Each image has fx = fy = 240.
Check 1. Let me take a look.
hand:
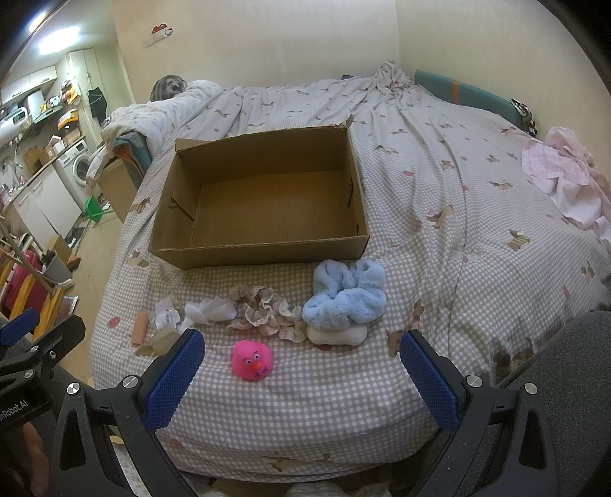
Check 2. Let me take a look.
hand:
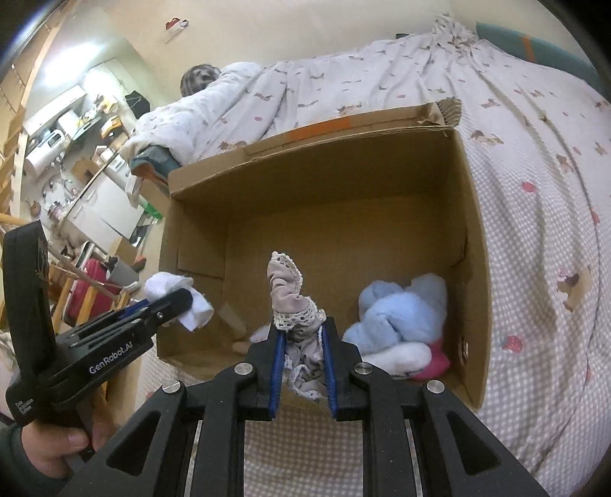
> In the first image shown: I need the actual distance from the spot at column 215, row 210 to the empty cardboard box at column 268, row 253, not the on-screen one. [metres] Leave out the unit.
0.185
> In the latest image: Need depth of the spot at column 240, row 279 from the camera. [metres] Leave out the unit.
0.295
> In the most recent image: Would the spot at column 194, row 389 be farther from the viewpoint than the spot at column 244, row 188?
no
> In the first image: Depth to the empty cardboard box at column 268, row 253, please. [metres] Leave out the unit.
0.280
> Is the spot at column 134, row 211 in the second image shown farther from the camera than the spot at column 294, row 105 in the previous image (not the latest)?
yes
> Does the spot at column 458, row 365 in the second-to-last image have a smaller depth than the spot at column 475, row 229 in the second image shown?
no
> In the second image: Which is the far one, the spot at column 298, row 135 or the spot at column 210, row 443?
spot at column 298, row 135
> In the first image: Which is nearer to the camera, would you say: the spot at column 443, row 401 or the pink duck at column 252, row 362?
spot at column 443, row 401
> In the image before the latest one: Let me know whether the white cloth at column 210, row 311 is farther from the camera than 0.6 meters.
no
